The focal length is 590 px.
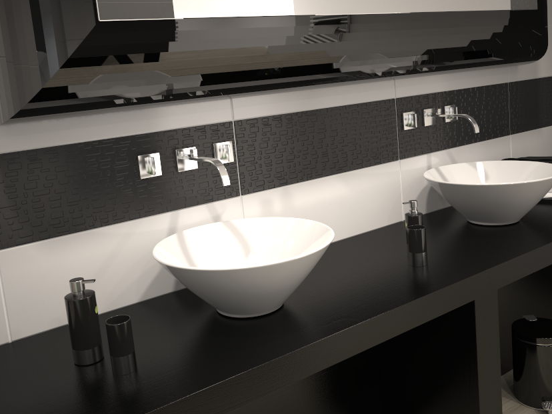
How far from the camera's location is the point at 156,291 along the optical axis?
2021 mm

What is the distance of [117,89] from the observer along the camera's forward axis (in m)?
1.65

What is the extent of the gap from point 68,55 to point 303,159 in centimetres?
108

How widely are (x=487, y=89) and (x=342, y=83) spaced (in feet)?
3.60

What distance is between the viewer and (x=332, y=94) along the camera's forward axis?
2391 mm

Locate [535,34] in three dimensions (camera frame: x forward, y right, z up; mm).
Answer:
(2775, 1213, 810)

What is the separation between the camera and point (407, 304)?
5.87 ft

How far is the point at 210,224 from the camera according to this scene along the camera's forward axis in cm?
207

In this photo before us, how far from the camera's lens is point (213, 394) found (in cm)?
141

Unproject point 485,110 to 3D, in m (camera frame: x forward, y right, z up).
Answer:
(3.01, 1.05, 0.49)

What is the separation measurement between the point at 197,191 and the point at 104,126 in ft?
1.33

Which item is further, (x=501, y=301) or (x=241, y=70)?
(x=501, y=301)

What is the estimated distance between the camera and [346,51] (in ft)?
6.88

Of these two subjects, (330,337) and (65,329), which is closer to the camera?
(330,337)

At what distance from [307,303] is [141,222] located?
61 centimetres

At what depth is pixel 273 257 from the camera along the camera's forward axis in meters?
2.00

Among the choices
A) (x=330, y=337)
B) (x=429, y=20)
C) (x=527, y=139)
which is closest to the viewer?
(x=330, y=337)

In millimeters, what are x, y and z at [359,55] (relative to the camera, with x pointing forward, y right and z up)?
(2148, 307, 557)

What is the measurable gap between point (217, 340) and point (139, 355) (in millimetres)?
213

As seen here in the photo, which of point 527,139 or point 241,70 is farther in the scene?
point 527,139

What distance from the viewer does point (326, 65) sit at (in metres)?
2.08

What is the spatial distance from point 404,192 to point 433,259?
602mm

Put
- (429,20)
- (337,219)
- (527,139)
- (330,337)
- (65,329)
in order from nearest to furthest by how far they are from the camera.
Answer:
(330,337) < (65,329) < (429,20) < (337,219) < (527,139)
